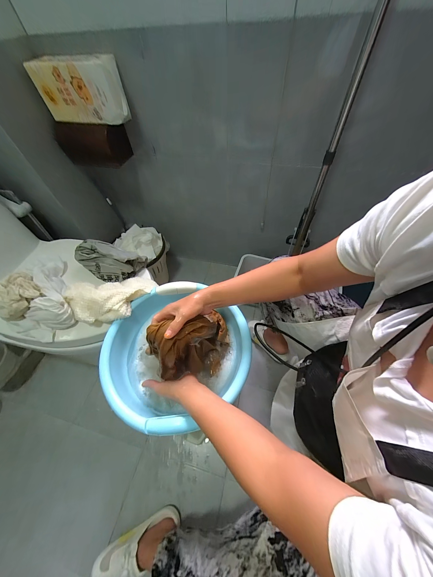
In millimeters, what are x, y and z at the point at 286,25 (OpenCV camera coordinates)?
(152, -574, 442)

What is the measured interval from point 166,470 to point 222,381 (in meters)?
0.473

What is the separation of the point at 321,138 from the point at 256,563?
4.062ft

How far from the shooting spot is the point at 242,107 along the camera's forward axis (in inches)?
31.56

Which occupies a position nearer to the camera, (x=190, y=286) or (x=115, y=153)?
(x=190, y=286)

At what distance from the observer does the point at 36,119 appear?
24.75 inches

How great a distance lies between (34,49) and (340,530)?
119.5 centimetres

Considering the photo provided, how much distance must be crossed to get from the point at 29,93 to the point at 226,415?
0.991m

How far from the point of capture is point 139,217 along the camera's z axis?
105.5cm

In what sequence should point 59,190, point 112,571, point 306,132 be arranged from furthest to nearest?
point 306,132 → point 59,190 → point 112,571

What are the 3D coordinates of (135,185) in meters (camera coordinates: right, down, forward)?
(-0.364, -0.462, 0.907)

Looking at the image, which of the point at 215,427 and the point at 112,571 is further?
the point at 112,571

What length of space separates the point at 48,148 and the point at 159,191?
1.340 feet

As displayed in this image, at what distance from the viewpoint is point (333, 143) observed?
1.705 feet

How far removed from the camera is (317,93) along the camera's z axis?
672 millimetres

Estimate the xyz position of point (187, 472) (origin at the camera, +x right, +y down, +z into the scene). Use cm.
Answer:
(-9.8, 62.9, 69.3)

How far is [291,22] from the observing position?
0.435 metres

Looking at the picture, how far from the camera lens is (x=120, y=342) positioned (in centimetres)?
51.3

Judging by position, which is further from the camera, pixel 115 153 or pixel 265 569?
pixel 115 153

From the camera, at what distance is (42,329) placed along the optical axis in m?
0.511

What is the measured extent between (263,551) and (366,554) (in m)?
0.298

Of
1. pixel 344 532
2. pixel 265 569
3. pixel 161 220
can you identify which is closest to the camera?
pixel 344 532

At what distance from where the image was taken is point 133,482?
2.184ft
